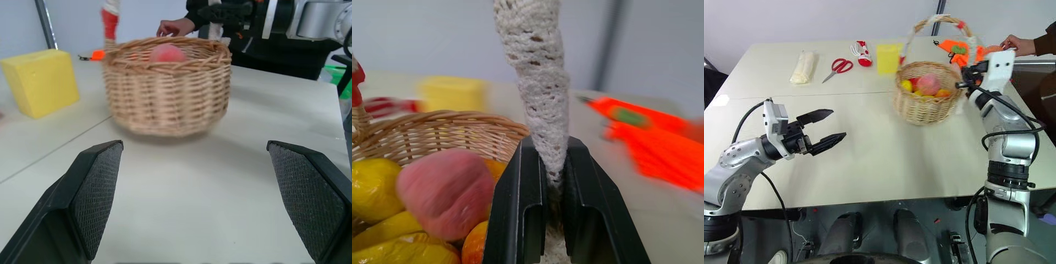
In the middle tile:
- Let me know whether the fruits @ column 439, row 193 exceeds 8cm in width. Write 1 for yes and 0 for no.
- 0
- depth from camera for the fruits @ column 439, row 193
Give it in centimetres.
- 15cm
